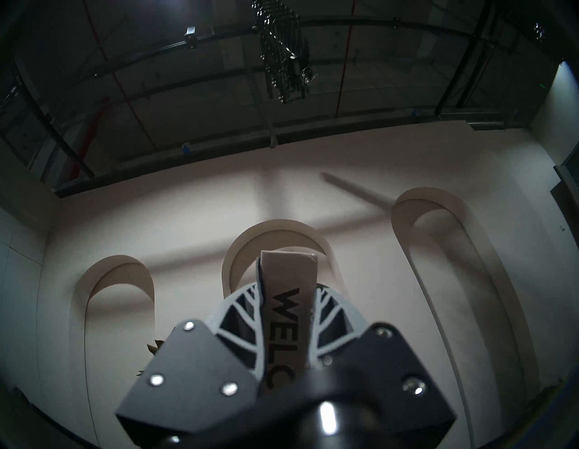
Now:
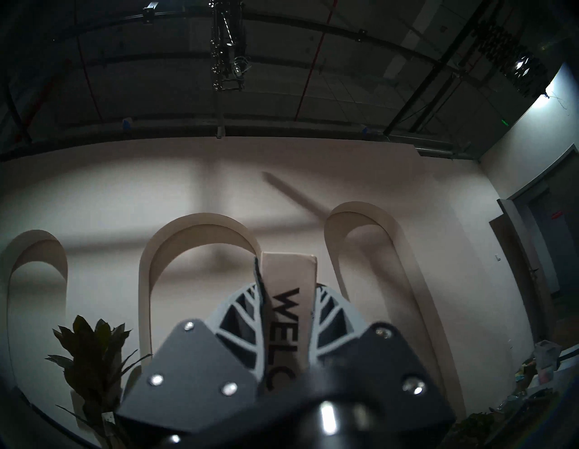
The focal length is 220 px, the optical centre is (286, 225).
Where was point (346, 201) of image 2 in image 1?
[408, 188]
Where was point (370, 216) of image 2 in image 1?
[435, 200]
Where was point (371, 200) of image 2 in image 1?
[434, 184]
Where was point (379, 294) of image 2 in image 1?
[456, 281]
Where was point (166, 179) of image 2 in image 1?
[233, 194]
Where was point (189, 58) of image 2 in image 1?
[226, 77]
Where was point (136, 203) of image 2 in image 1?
[210, 219]
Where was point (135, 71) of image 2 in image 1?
[179, 98]
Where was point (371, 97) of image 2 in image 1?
[409, 79]
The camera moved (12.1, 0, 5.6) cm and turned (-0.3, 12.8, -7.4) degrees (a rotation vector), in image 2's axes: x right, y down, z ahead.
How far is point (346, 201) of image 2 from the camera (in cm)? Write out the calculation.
Same point in image 1: (408, 188)
Lens distortion: small
Without the rotation = (408, 188) rotated by (0.3, -12.8, 7.4) degrees = (353, 202)
Parallax in x = 353 - 346 = 7 px, too small to triangulate
Estimated depth ~ 192.1 cm
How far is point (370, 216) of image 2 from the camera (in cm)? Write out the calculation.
Same point in image 1: (435, 200)
Lens distortion: too large to triangulate
Estimated depth ~ 209.9 cm
